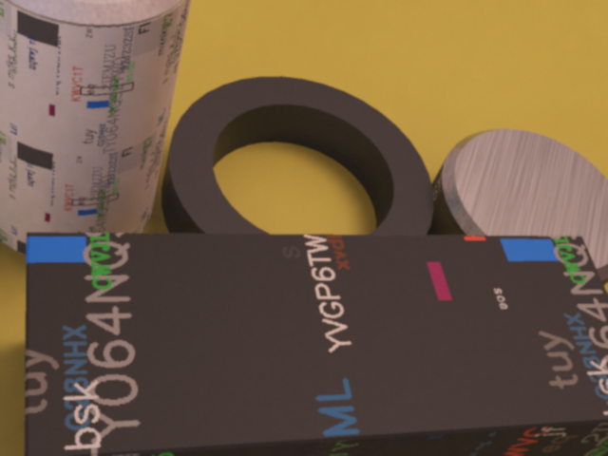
Of pixel [408, 18] and pixel [220, 329], the more remote from the camera is pixel [408, 18].
Out of pixel [375, 102] and pixel [333, 299], closest to the camera is pixel [333, 299].
Pixel [61, 225] appears at a camera distance of 308 millimeters.
